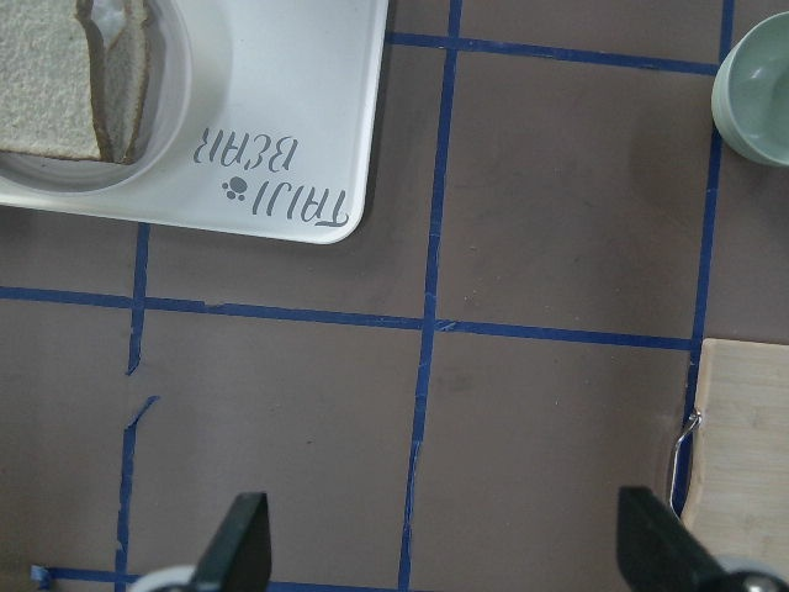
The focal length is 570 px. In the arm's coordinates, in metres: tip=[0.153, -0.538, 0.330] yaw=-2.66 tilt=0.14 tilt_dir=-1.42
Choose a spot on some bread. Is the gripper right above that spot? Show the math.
Bread: at (72, 54)
Going straight down, the gripper lands at: (396, 370)
Gap right in the image ≈ -0.231 m
Gap up in the image ≈ 0.239 m
Image right, in the arm's axes = (cos(yaw), sin(yaw)) = (cos(-2.66), sin(-2.66)) = (-0.886, -0.463)
Image up, in the arm's axes = (-sin(yaw), cos(yaw)) = (0.463, -0.886)
Move = gap right × image right + gap up × image up = -0.231 × (-0.886, -0.463) + 0.239 × (0.463, -0.886) = (0.315, -0.105) m
Target = tip + move = (0.153, -0.538) + (0.315, -0.105) = (0.468, -0.643) m
Length of the move = √(0.315² + (-0.105)²) = 0.332 m
Lined up (within 0.02 m)? 0.332 ≥ 0.02, so no
